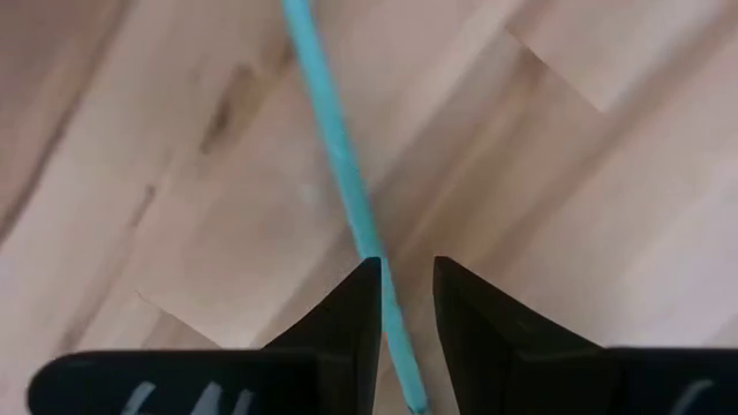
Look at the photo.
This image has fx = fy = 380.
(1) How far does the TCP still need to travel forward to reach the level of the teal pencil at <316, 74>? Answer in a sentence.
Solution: The teal pencil at <316, 74> is 1 in ahead.
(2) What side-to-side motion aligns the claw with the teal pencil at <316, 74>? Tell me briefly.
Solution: From here, 1 in left.
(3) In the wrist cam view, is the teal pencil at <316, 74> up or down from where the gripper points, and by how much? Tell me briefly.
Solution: Estimate: 2 in up.
